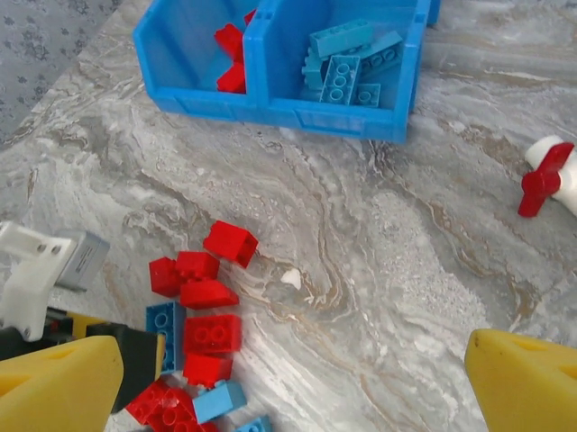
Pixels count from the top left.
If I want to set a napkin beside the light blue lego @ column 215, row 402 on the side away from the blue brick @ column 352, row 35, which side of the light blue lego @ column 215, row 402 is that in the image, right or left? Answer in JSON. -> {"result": "left"}
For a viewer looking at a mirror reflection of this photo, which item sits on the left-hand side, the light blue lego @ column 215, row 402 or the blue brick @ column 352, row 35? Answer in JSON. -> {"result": "the blue brick"}
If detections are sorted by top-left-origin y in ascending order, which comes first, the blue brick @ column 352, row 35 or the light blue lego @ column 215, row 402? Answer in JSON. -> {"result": "the blue brick"}
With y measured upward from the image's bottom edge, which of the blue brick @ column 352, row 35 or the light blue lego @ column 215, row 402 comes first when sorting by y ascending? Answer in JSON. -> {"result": "the light blue lego"}
